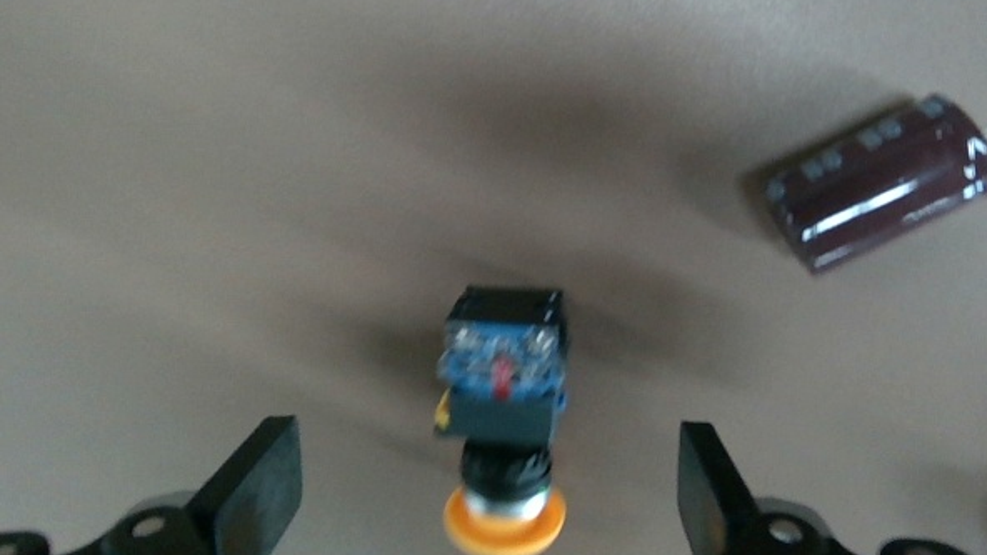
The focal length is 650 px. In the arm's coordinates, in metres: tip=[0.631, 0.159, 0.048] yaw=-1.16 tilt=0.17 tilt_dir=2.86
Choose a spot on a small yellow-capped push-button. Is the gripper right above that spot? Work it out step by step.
Small yellow-capped push-button: pixel (504, 429)
Going straight down, the gripper lands at: (508, 387)
Error right in the picture: about -0.002 m
Error up in the picture: about -0.014 m
Picture right, in the arm's axes = (cos(yaw), sin(yaw)) = (cos(-1.16), sin(-1.16)) = (0.399, -0.917)
Picture up, in the arm's axes = (-sin(yaw), cos(yaw)) = (0.917, 0.399)
Move = error right * picture right + error up * picture up = -0.002 * (0.399, -0.917) + (-0.014) * (0.917, 0.399) = (-0.014, -0.004) m
Target = tip + move = (0.631, 0.159) + (-0.014, -0.004) = (0.617, 0.155) m
Length of the move = sqrt((-0.014)^2 + (-0.004)^2) = 0.015 m
Lined up (within 0.02 m)? 0.015 < 0.02, so yes
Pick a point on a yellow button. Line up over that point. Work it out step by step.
Yellow button: pixel (504, 479)
Going straight down, the gripper lands at: (508, 387)
Error right in the picture: about -0.002 m
Error up in the picture: about -0.032 m
Picture right, in the arm's axes = (cos(yaw), sin(yaw)) = (cos(-1.16), sin(-1.16)) = (0.399, -0.917)
Picture up, in the arm's axes = (-sin(yaw), cos(yaw)) = (0.917, 0.399)
Move = error right * picture right + error up * picture up = -0.002 * (0.399, -0.917) + (-0.032) * (0.917, 0.399) = (-0.030, -0.011) m
Target = tip + move = (0.631, 0.159) + (-0.030, -0.011) = (0.601, 0.148) m
Length of the move = sqrt((-0.030)^2 + (-0.011)^2) = 0.032 m
Lined up to begin with (within 0.02 m)? 0.032 >= 0.02, so no
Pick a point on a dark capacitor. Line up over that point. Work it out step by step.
Dark capacitor: pixel (881, 182)
Going straight down, the gripper lands at: (508, 387)
Error right in the picture: about 0.097 m
Error up in the picture: about 0.062 m
Picture right, in the arm's axes = (cos(yaw), sin(yaw)) = (cos(-1.16), sin(-1.16)) = (0.399, -0.917)
Picture up, in the arm's axes = (-sin(yaw), cos(yaw)) = (0.917, 0.399)
Move = error right * picture right + error up * picture up = 0.097 * (0.399, -0.917) + 0.062 * (0.917, 0.399) = (0.096, -0.064) m
Target = tip + move = (0.631, 0.159) + (0.096, -0.064) = (0.727, 0.095) m
Length of the move = sqrt(0.096^2 + (-0.064)^2) = 0.115 m
Lined up to begin with (within 0.02 m)? 0.115 >= 0.02, so no
